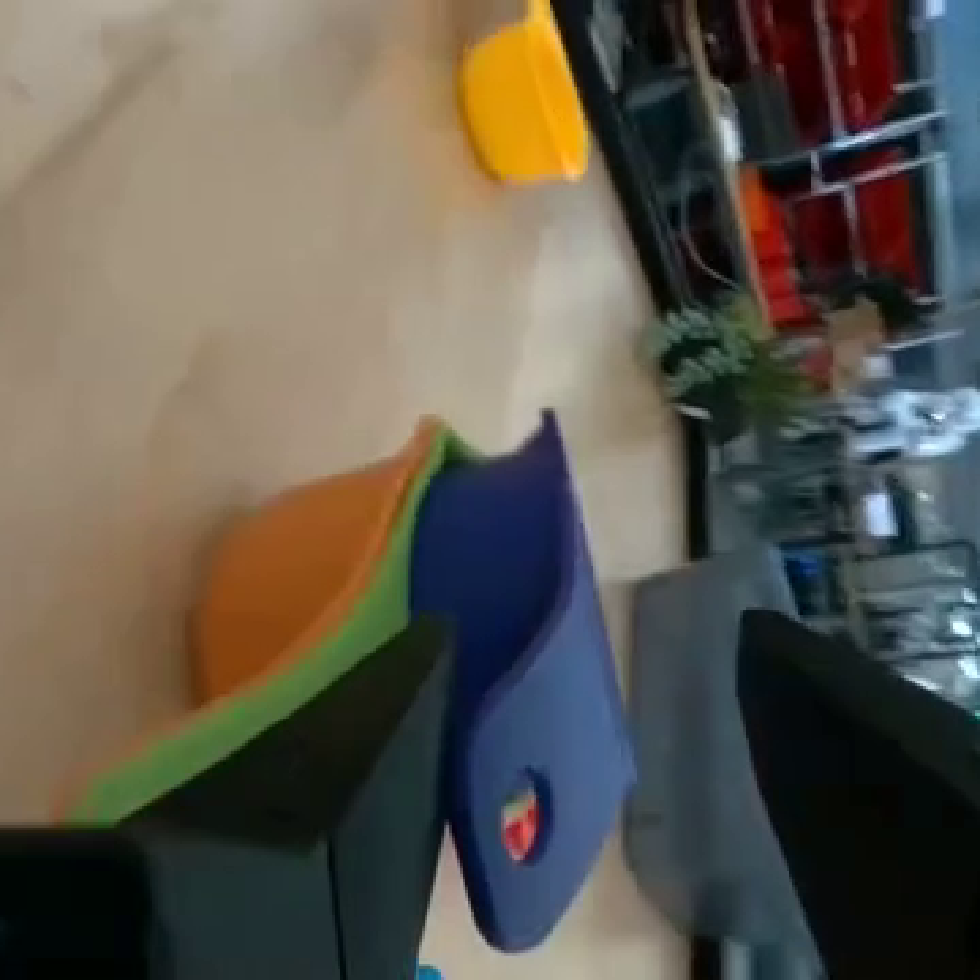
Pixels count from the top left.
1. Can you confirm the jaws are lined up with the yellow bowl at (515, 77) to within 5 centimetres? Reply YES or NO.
NO
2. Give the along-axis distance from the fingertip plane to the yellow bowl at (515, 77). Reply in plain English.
The approach depth from the fingertips to the yellow bowl at (515, 77) is about 12.8 inches.
